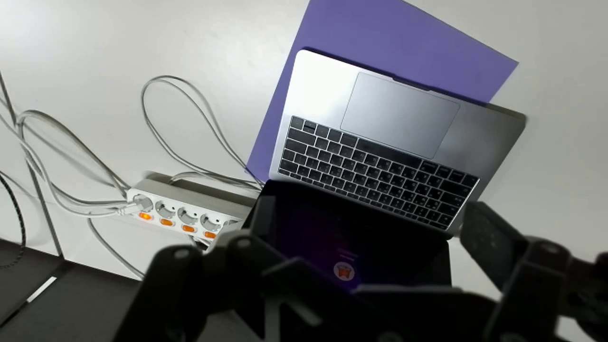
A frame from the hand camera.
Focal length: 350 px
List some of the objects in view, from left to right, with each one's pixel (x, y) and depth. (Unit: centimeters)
white power cable: [35, 162], 66.3 cm
white power cable: [105, 204], 68.8 cm
white power strip: [173, 208], 60.8 cm
silver laptop: [363, 136], 49.3 cm
purple paper sheet: [397, 37], 42.8 cm

